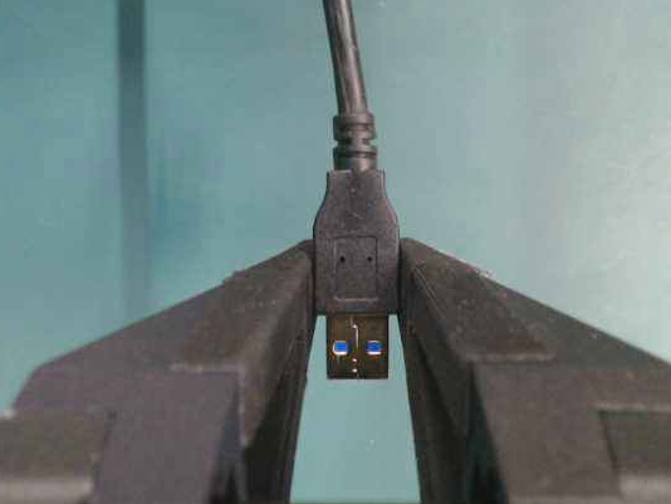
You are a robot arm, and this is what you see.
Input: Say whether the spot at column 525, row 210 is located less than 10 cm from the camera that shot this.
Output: no
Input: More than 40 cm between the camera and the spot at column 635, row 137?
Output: no
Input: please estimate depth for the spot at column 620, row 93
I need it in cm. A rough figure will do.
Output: roughly 23 cm
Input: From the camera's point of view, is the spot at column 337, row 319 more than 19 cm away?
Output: no
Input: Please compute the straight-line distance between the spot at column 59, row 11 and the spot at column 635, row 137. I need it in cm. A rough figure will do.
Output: roughly 16 cm
